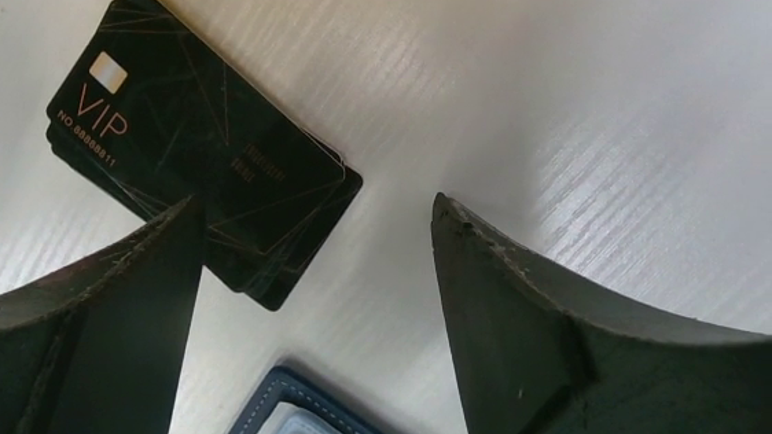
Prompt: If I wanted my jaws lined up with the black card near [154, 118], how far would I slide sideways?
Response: The arm's lateral step to align the jaws with the black card near [154, 118] is 5.0 centimeters left.

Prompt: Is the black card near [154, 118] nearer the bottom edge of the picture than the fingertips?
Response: No.

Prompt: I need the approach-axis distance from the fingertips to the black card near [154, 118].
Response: The approach-axis offset between the TCP and the black card near [154, 118] is 3.0 centimeters.

